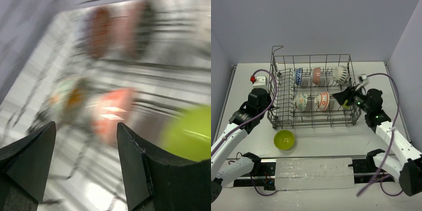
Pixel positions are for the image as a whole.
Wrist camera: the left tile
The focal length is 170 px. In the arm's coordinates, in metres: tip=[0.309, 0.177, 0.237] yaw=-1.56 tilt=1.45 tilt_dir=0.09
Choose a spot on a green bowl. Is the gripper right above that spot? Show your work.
Green bowl: pixel (198, 132)
Going straight down, the gripper lands at: (155, 170)
Gap right in the image ≈ 0.081 m
Gap up in the image ≈ 0.015 m
Image right, in the arm's axes = (cos(yaw), sin(yaw)) = (cos(-1.56), sin(-1.56)) = (0.011, -1.000)
Image up, in the arm's axes = (-sin(yaw), cos(yaw)) = (1.000, 0.011)
Move = gap right * image right + gap up * image up = 0.081 * (0.011, -1.000) + 0.015 * (1.000, 0.011) = (0.016, -0.081) m
Goal = tip + move = (0.309, 0.177) + (0.016, -0.081) = (0.325, 0.096) m
Distance to move = sqrt(0.016^2 + (-0.081)^2) = 0.083 m
Lined up (within 0.02 m)? 0.083 >= 0.02, so no
